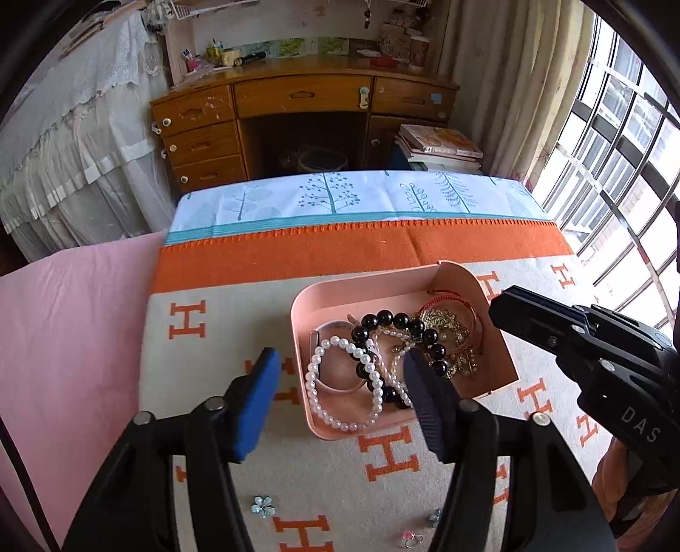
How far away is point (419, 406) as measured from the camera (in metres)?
0.09

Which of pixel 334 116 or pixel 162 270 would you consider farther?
pixel 334 116

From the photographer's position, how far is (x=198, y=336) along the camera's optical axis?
0.24 m

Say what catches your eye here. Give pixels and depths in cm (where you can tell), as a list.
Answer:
- red cord bracelet (442,301)
- black glossy bead bracelet (407,327)
- pale blue flower-shaped charm (260,506): 15.5 cm
- shallow pink plastic tray (502,361): 19.6 cm
- small pink-stoned ring (410,538)
- white pearl bead bracelet (340,382)

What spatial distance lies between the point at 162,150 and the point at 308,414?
1176 mm

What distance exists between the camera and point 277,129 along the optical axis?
3.625ft

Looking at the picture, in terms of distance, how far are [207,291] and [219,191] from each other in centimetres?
19.0

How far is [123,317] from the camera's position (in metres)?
0.37

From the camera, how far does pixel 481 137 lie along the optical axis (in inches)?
28.81

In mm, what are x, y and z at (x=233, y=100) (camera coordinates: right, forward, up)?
(-374, 702, 672)

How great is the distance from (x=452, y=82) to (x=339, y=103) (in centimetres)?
48.1

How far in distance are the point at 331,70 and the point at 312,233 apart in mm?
762

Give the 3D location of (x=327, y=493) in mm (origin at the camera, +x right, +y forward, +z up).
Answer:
(-9, 167, -170)

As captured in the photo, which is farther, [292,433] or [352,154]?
[352,154]

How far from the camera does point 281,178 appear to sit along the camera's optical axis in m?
0.38

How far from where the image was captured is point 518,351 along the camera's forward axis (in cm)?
23.7

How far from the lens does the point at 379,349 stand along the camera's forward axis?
23.6 centimetres

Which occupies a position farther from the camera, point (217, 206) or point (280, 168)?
point (280, 168)
